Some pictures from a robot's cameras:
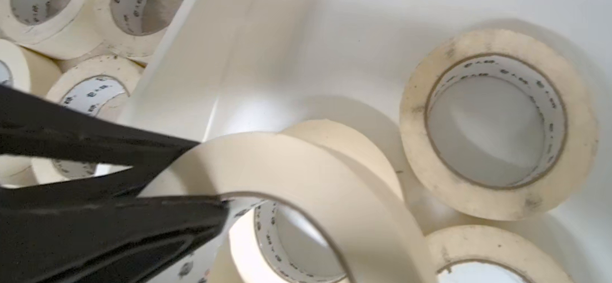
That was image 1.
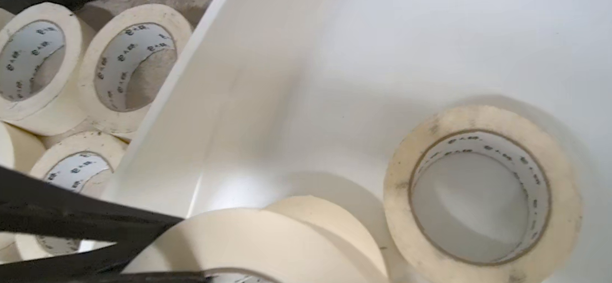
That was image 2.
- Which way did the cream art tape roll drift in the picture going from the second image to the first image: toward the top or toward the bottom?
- toward the top
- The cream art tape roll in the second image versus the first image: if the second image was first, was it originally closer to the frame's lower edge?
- yes
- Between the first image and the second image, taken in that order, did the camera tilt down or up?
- up
